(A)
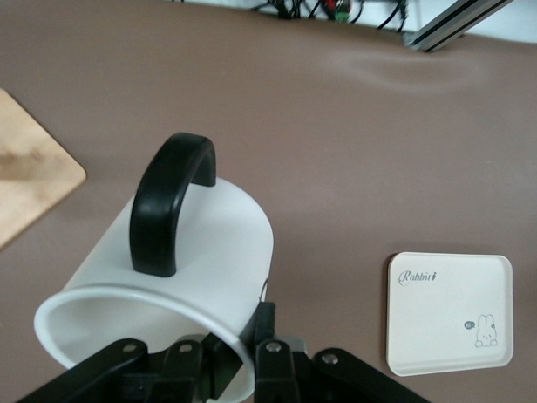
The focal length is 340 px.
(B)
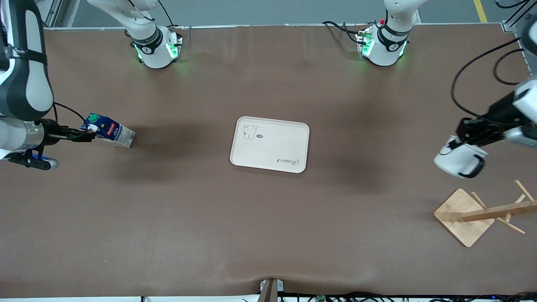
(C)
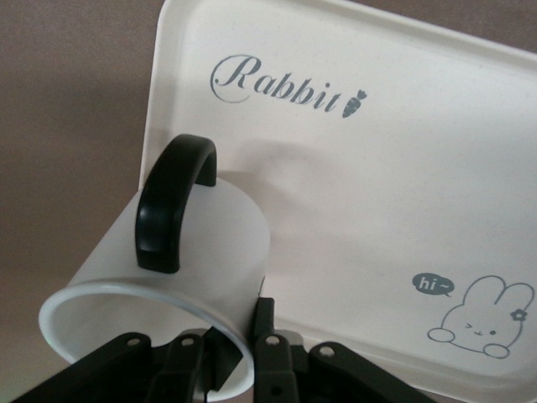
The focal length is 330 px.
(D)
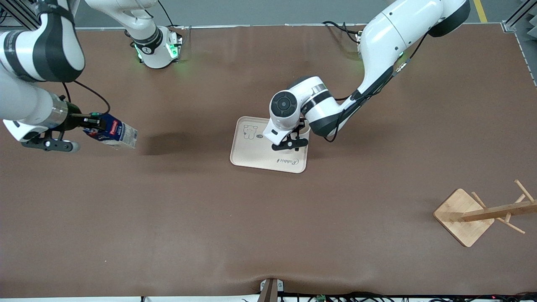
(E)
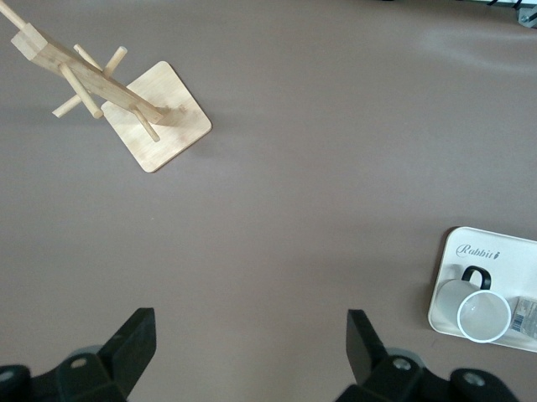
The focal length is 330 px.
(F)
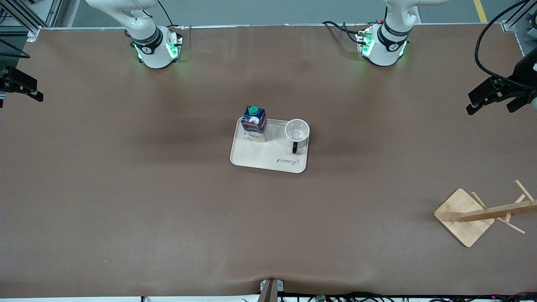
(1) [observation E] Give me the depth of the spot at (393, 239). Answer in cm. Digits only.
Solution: 65.0
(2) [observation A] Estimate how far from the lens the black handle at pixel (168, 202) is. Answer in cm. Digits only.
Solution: 10.8
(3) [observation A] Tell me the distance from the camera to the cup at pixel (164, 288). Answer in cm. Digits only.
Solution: 11.6
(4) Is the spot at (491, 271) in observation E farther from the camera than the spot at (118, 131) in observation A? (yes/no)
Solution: yes
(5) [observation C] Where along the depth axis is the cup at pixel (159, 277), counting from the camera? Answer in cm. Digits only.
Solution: 11.9
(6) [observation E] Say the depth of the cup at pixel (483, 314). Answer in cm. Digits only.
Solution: 61.1
